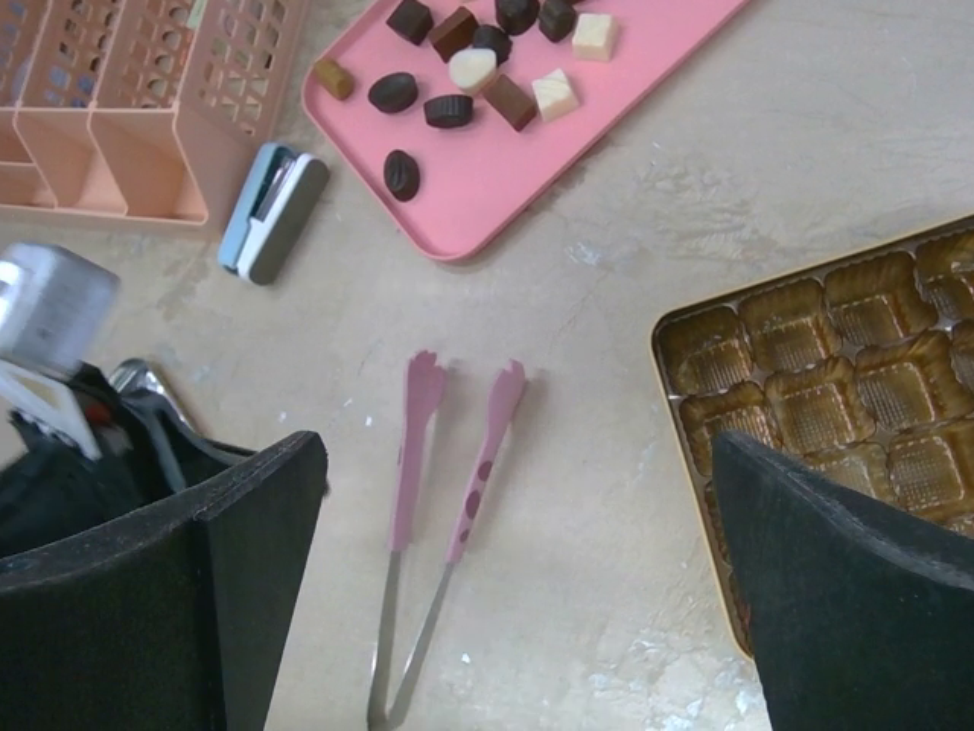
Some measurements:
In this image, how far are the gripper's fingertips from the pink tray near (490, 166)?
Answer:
around 0.344 meters
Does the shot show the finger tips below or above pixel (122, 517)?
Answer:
above
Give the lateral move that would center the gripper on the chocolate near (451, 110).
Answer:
left: 0.048 meters
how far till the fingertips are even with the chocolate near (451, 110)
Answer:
around 0.342 meters
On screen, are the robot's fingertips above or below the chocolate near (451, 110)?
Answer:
below
